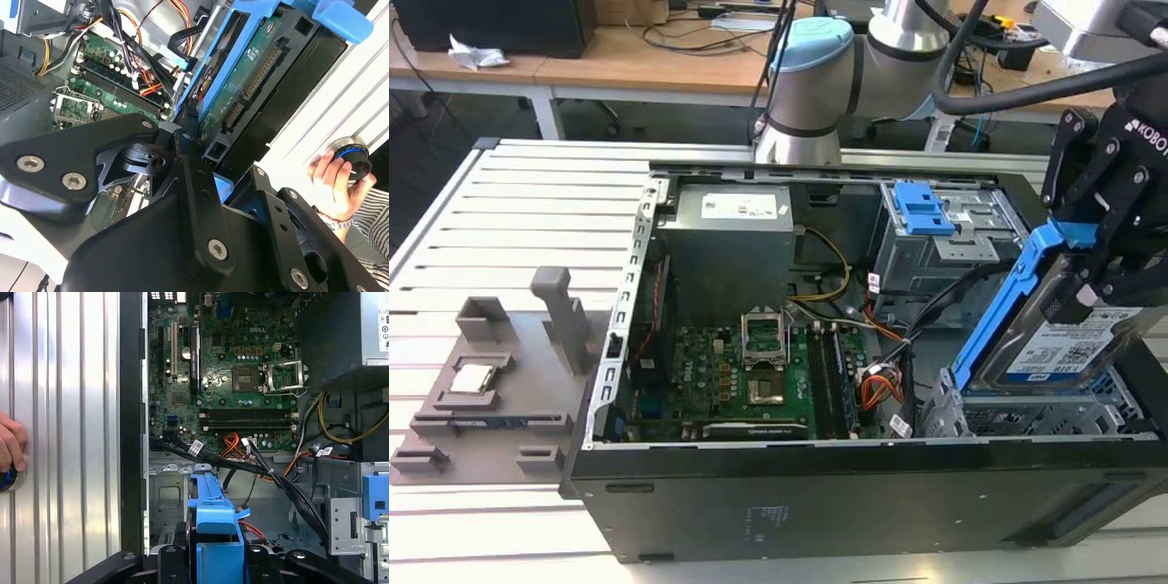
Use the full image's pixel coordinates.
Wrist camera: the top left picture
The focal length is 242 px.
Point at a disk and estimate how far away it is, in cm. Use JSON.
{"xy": [243, 85], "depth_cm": 11.0}
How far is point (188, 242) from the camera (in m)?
0.063
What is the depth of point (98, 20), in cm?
32.2
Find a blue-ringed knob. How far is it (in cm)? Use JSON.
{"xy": [352, 155], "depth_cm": 41.3}
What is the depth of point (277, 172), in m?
0.483
